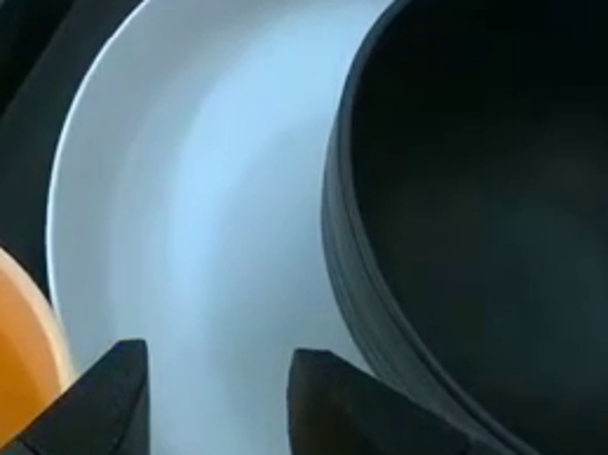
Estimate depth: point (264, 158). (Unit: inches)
Looks like 10.2 in.
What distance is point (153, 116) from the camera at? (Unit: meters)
It's 0.238 m away.
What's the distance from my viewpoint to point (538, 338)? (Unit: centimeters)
Its depth is about 24.9 cm.
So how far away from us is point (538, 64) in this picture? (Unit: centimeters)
It's about 26.0 cm away.
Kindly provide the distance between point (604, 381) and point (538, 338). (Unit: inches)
Looks like 0.8 in.
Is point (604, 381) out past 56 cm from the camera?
No
